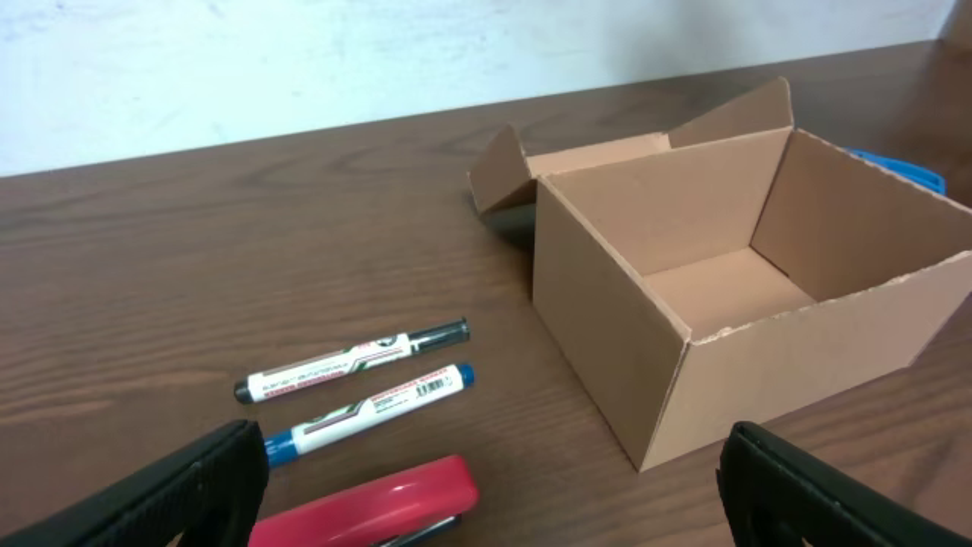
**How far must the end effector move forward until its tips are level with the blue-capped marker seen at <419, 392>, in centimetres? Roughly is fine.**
Roughly 15 cm ahead of the tips.

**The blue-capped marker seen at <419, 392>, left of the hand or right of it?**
Left, as far as I can tell.

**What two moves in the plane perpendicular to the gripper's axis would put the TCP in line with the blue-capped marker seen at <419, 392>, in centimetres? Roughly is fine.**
It's 4 cm left and 11 cm down.

